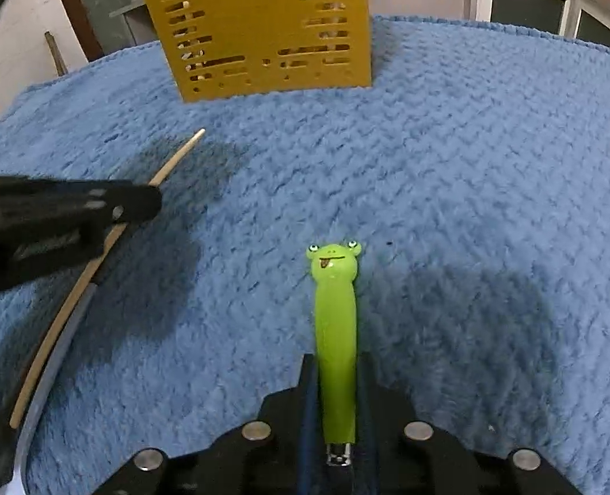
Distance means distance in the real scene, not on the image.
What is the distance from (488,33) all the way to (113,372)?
1.392ft

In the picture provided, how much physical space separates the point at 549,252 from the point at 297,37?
202mm

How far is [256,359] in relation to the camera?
13.2 cm

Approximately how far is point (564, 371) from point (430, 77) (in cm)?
22.2

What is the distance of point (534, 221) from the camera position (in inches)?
5.78

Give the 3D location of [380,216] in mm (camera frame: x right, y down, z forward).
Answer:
(35, -15, 163)

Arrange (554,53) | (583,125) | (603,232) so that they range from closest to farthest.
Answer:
(603,232)
(583,125)
(554,53)

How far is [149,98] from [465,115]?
10.63 inches

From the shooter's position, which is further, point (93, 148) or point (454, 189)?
point (93, 148)

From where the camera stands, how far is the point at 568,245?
136 mm

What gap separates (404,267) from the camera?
5.70 inches

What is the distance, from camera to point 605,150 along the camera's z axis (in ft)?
0.555

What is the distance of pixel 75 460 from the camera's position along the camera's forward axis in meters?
0.114

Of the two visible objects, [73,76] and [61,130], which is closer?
[61,130]

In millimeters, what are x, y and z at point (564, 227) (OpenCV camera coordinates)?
(128, -12, 142)

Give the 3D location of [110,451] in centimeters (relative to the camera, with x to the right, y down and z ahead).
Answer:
(-8.6, 8.4, 11.6)

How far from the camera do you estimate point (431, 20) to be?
310 mm

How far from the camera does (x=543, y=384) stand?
0.343 ft

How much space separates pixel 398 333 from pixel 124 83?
15.23 inches

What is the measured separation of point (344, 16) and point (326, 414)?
0.739 ft

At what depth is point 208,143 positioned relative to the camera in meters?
0.222

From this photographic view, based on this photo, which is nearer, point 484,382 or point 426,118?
point 484,382

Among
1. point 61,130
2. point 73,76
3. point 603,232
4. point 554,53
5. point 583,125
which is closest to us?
point 603,232
